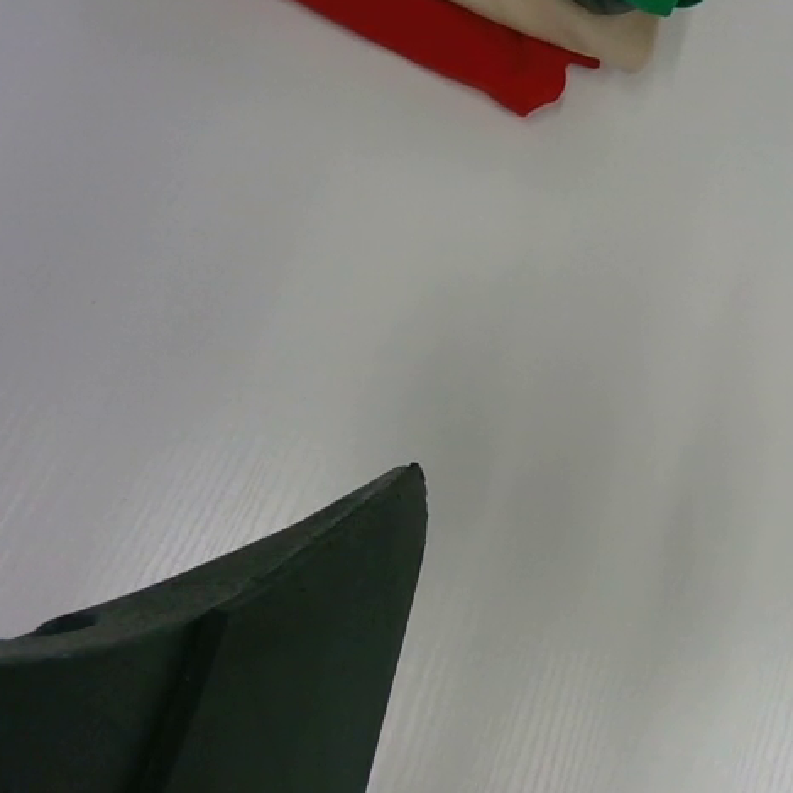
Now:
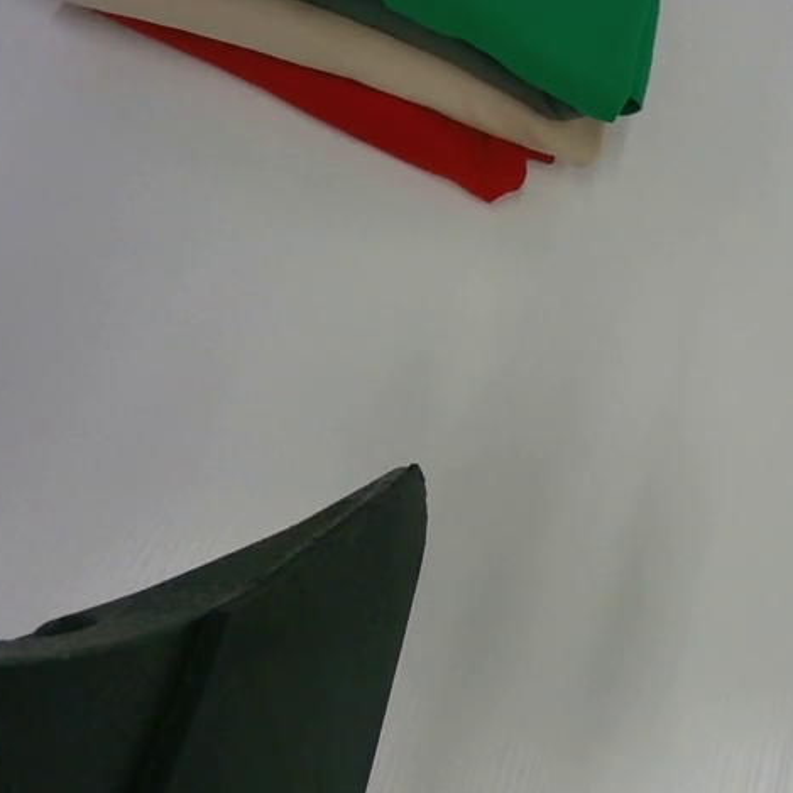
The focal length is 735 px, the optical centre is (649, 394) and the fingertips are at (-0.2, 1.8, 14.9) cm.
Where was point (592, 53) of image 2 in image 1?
out of view
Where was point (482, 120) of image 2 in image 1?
[514, 16]
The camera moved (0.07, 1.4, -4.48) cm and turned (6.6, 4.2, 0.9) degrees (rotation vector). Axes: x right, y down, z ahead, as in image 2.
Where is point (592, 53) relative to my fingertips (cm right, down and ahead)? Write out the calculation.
Match in image 1: out of view, so can't triangulate
Estimated depth ≈ 32.5 cm
Right of the camera = (x - centre x) * depth / focal length = (592 - 649) * 32.5 / 735 = -2.5 cm
Down from the camera = (y - centre y) * depth / focal length = (53 - 394) * 32.5 / 735 = -15.1 cm
From the fingertips = (right, down, depth) - fingertips = (-2.5, -15.1, 32.5) - (-0.2, 1.8, 14.9) = (-2.3, -16.9, 17.6) cm
Between the fingers? no
